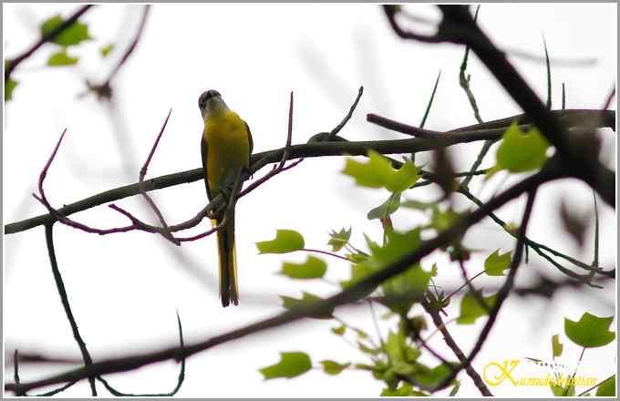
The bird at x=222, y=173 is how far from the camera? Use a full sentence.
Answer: The range from the camera to the bird at x=222, y=173 is 92 centimetres.
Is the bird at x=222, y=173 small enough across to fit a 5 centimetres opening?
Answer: Yes
